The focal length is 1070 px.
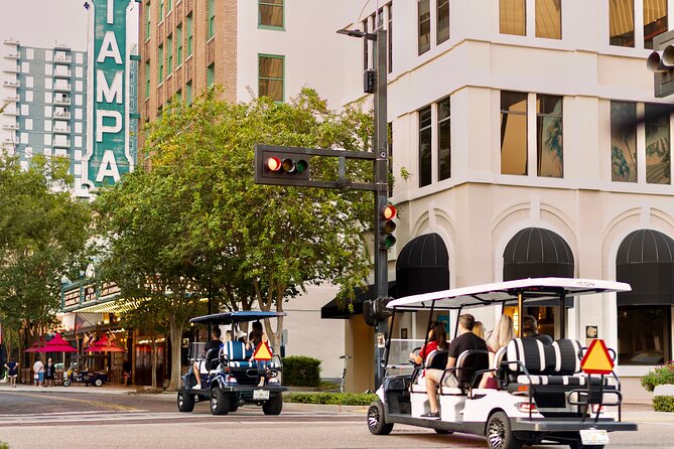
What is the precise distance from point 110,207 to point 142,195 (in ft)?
13.9

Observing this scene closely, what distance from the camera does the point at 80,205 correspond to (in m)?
53.5

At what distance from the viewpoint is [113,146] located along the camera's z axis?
5738cm

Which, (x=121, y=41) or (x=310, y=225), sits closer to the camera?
(x=310, y=225)

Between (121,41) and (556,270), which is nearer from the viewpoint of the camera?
(556,270)

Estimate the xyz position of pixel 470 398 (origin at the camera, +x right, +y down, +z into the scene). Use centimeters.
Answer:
(170, 221, 1355)

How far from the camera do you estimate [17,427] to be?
1800cm

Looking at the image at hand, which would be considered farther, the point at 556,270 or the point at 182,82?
the point at 182,82

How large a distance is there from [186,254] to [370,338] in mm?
8437

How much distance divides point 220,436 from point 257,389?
6327 mm

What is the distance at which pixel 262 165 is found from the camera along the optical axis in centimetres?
2012

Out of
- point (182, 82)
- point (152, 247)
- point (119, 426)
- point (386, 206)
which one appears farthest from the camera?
point (182, 82)

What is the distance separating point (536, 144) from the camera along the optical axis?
2992cm

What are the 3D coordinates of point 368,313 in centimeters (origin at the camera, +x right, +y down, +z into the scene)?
(64, 182, 2180)

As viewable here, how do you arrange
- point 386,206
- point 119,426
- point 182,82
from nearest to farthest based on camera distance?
point 119,426 < point 386,206 < point 182,82

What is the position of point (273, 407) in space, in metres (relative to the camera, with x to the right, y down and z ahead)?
(-1.34, 3.87, 22.58)

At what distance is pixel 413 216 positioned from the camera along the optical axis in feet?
105

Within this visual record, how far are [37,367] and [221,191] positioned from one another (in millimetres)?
30401

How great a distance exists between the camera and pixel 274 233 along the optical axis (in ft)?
93.9

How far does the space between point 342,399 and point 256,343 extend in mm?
3146

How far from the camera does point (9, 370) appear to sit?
61156mm

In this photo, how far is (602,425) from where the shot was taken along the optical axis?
40.6 feet

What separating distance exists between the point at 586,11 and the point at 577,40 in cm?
89
